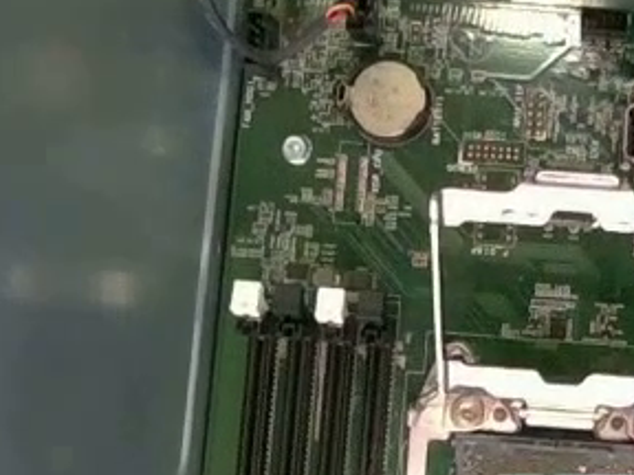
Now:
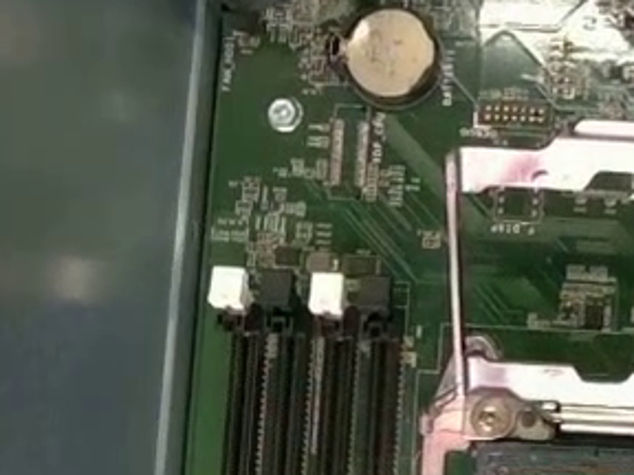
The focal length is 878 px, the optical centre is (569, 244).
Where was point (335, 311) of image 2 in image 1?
[337, 320]
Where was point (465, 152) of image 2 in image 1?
[446, 193]
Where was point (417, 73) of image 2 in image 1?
[410, 117]
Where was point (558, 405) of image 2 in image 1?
[524, 403]
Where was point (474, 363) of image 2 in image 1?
[453, 366]
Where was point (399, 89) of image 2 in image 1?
[395, 130]
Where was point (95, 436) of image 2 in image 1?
[136, 421]
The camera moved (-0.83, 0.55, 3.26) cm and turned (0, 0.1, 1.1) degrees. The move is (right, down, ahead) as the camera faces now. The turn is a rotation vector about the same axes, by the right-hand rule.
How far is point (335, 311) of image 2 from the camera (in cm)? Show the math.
Match in image 1: (337, 320)
Lens distortion: small
With the camera's turn undone = (337, 320) rotated by (0, -0.1, -1.1) degrees = (337, 324)
Shift in y = 324 - 311 = 13 px
Pixels from centre = 324 - 244 = 80 px
Depth = (focal length · move down - pixels from centre · move ahead) / shift = (878 · 0.55 - 80 · 3.26) / 13 = (482.9 - 260.8) / 13 = 222.1 / 13 = 17.1 cm
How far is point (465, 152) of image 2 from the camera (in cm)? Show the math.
Match in image 1: (446, 193)
Lens distortion: small
With the camera's turn undone = (446, 193) rotated by (0, -0.1, -1.1) degrees = (443, 195)
Shift in y = 195 - 152 = 43 px
Pixels from centre = 195 - 244 = -49 px
Depth = (focal length · move down - pixels from centre · move ahead) / shift = (878 · 0.55 - (-49) · 3.26) / 43 = (482.9 - (-159.74)) / 43 = 642.64 / 43 = 14.9 cm
